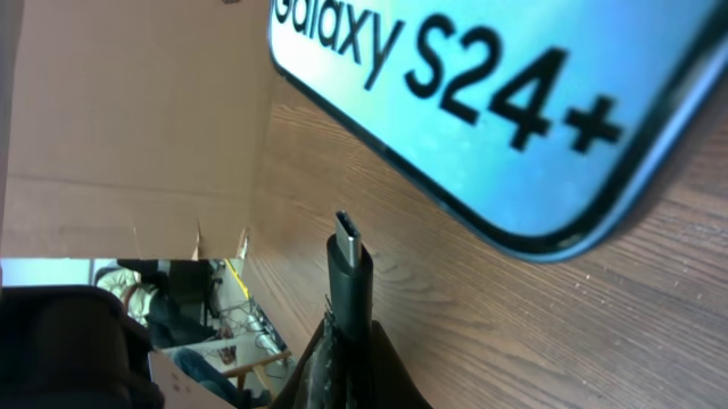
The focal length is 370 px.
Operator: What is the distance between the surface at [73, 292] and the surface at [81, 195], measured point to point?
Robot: ~592 mm
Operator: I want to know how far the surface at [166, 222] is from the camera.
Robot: ~783 mm
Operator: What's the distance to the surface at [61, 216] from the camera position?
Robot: ~692 mm
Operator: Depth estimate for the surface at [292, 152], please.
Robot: ~709 mm
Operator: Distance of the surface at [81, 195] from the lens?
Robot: ~697 mm
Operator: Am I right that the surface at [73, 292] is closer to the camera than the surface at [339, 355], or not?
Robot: No
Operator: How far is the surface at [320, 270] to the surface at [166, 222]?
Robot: ~401 mm
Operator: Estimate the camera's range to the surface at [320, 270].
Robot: ~597 mm
